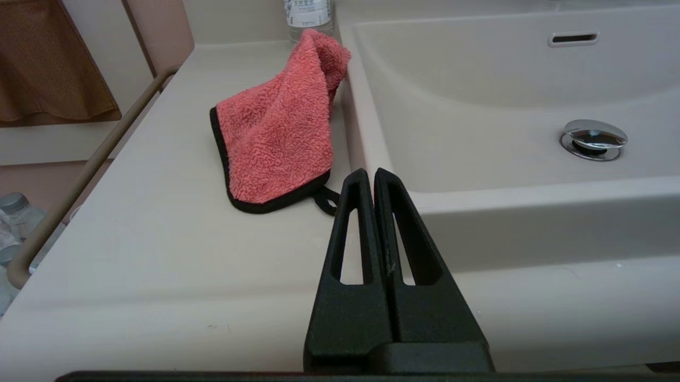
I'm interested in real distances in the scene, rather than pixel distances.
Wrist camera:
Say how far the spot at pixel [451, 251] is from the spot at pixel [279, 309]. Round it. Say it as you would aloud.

ten centimetres

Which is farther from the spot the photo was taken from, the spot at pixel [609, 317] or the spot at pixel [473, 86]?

the spot at pixel [473, 86]

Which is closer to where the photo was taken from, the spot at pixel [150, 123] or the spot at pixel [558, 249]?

the spot at pixel [558, 249]

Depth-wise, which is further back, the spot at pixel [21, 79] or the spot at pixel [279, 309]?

the spot at pixel [21, 79]

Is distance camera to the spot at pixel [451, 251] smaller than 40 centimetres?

yes

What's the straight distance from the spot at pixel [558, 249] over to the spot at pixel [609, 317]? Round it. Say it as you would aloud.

five centimetres

